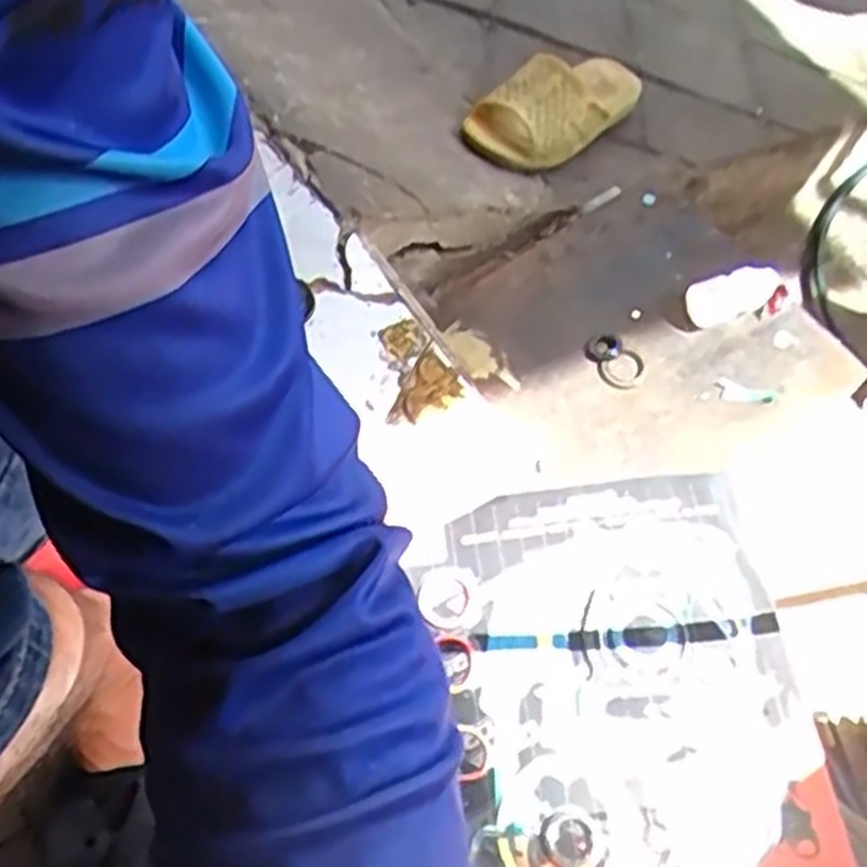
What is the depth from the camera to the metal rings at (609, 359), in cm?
82.0
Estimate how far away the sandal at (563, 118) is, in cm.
104.7
